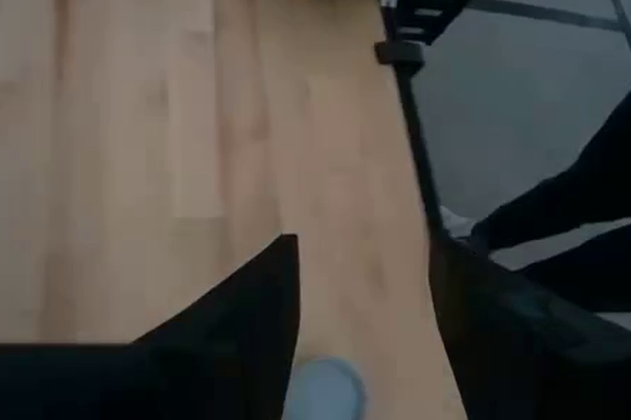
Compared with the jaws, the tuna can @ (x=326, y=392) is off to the left.
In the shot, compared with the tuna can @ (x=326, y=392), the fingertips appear higher.
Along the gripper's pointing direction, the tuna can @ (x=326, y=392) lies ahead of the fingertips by 18 centimeters.
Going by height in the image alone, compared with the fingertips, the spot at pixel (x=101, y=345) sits lower.
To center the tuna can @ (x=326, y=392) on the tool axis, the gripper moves 1 centimeter left and 22 centimeters down.
